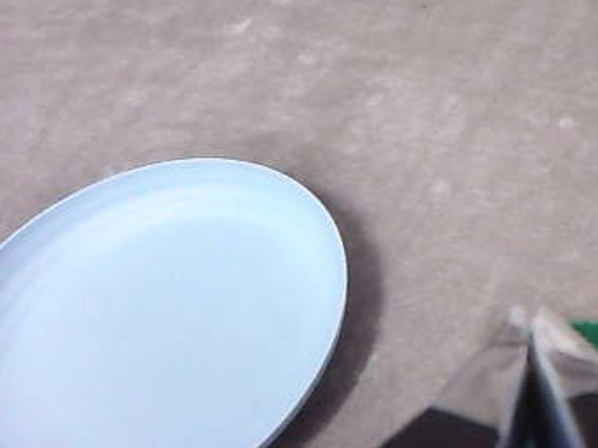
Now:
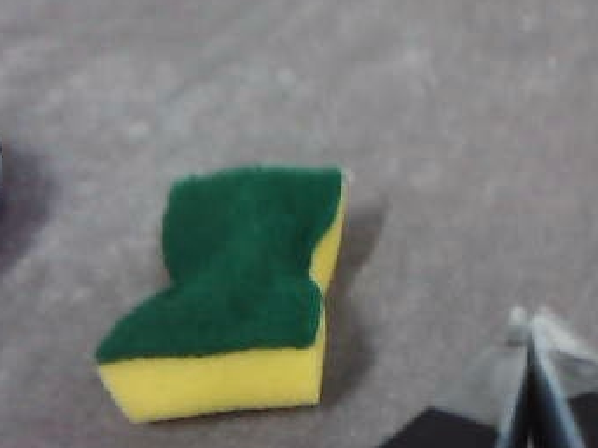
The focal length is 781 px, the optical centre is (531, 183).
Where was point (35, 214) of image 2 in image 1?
[371, 297]
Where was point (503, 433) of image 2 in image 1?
on the gripper
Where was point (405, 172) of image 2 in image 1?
out of view
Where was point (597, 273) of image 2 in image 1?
out of view
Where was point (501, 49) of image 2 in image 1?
out of view
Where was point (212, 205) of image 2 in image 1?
hidden
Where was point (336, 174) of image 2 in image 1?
out of view
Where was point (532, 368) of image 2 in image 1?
on the gripper
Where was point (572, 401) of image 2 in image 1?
on the gripper
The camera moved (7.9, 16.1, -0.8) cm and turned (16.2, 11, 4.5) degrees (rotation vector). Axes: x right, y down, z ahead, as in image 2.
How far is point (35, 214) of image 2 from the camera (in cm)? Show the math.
In image 1: (371, 297)
Lens distortion: small
Without the rotation = (371, 297) rotated by (-16.2, -11, -4.5) degrees = (203, 577)
Parallax in y = 577 − 214 = 363 px
Pixels from centre = 577 − 183 = 394 px
Depth = (focal length × move down − pixels from centre × move ahead) / parallax = (781 × 16.1 − 394 × (-0.8)) / 363 = (12574.1 − (-315.2)) / 363 = 12889.3 / 363 = 35.5 cm
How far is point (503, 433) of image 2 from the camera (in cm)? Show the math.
In image 1: it moves with the camera, so can't triangulate
Estimated depth ≈ 9.4 cm
